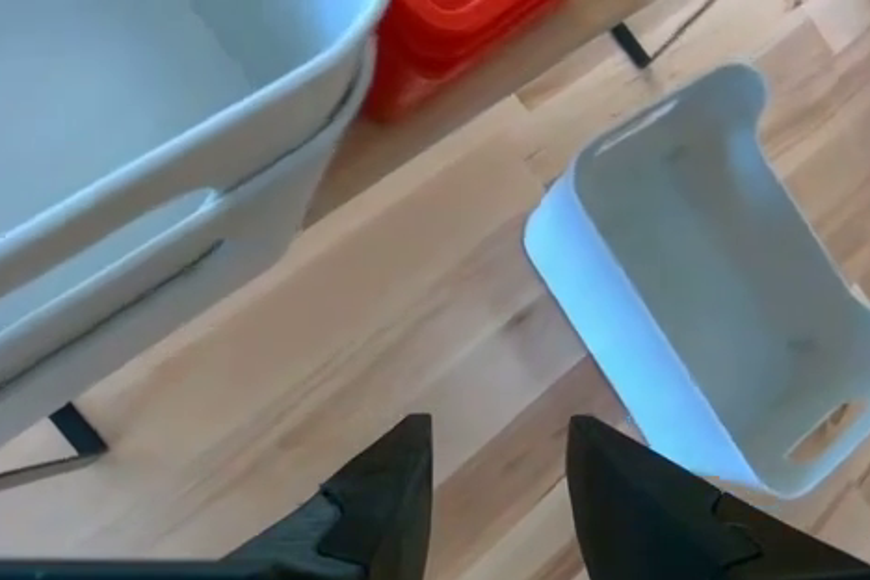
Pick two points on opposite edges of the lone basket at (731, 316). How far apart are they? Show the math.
Actual span: about 14.7 cm
Edge pixels: (607, 376), (818, 241)
Apparent span = sqrt((818 - 607)^2 + (376 - 241)^2) = 250 px
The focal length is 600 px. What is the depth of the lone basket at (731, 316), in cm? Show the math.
Depth = focal length * actual span / apparent span = 600 * 14.7 / 250 = 35.3 cm
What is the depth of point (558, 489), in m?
0.335
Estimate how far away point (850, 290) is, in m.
0.340
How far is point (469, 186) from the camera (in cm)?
34.7
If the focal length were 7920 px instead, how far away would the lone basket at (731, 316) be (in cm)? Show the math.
Depth = focal length * actual span / apparent span = 7920 * 14.7 / 250 = 465.7 cm
